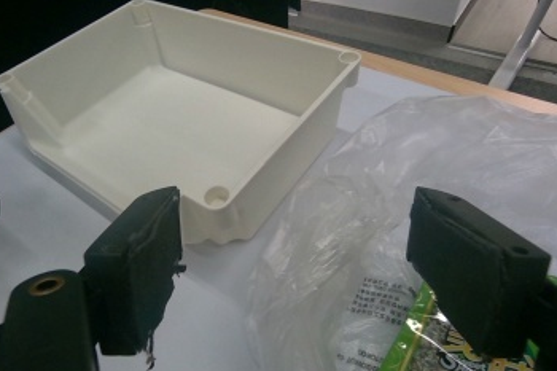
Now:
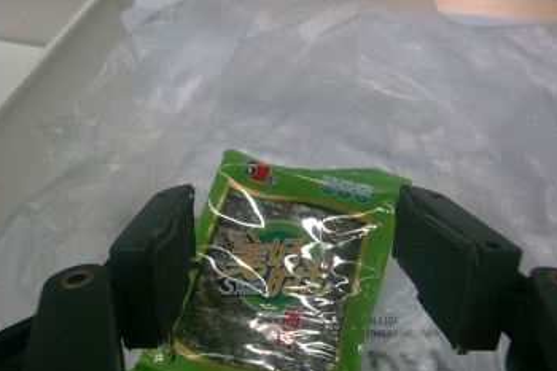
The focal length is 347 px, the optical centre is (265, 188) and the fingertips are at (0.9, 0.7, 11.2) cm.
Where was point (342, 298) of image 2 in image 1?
out of view
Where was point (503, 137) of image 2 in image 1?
out of view
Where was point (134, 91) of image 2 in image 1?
[369, 161]
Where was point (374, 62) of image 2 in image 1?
out of view
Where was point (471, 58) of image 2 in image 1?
out of view
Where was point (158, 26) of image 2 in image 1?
[404, 113]
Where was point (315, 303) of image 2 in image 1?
out of view
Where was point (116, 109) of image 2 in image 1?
[350, 171]
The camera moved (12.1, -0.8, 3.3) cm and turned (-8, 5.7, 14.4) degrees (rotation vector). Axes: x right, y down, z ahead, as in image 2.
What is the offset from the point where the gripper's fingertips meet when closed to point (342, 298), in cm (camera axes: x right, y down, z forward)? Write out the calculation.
Same point in image 1: out of view, so can't triangulate
Depth by eye ≈ 17.1 cm
Right of the camera = (x - centre x) × depth / focal length = (342 - 265) × 17.1 / 347 = 3.8 cm
Down from the camera = (y - centre y) × depth / focal length = (298 - 188) × 17.1 / 347 = 5.4 cm
Offset = (right, down, depth) - fingertips = (3.8, 5.4, 17.1) - (0.9, 0.7, 11.2) = (2.9, 4.7, 5.9) cm
Between the fingers? no
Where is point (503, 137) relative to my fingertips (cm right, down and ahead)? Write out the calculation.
Same point in image 1: out of view, so can't triangulate
Depth by eye ≈ 18.5 cm
Right of the camera = (x - centre x) × depth / focal length = (503 - 265) × 18.5 / 347 = 12.7 cm
Down from the camera = (y - centre y) × depth / focal length = (137 - 188) × 18.5 / 347 = -2.7 cm
Offset = (right, down, depth) - fingertips = (12.7, -2.7, 18.5) - (0.9, 0.7, 11.2) = (11.8, -3.4, 7.3) cm
Between the fingers? no
